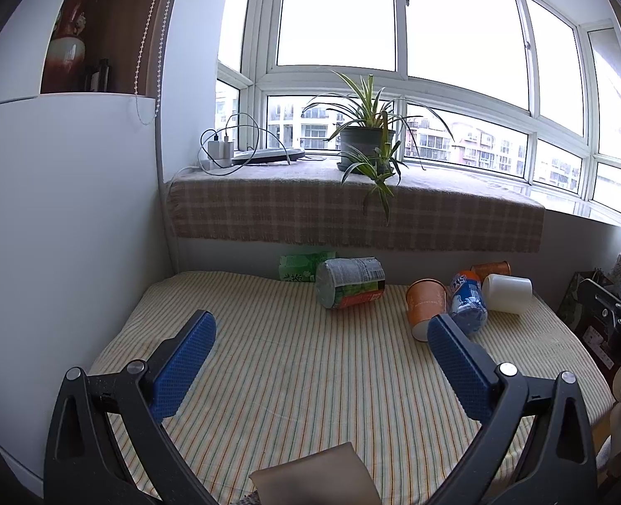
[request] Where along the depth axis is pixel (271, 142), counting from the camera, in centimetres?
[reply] about 117.3 centimetres
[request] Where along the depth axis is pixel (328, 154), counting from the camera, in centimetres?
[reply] about 115.3 centimetres
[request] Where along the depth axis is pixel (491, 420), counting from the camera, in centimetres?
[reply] about 4.3 centimetres
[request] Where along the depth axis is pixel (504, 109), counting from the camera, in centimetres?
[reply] about 94.6 centimetres
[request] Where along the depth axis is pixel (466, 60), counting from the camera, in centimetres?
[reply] about 89.4 centimetres
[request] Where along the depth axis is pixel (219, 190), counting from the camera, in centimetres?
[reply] about 49.7 centimetres
